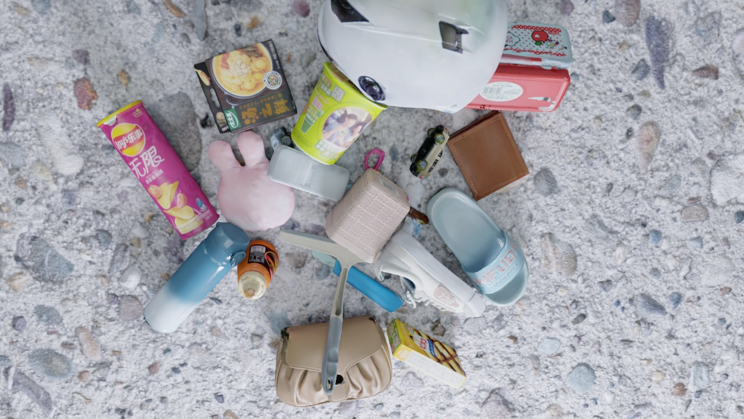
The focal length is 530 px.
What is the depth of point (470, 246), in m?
0.861
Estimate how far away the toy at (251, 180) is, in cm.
83.4
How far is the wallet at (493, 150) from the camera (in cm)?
87.3
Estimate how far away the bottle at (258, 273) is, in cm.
83.0
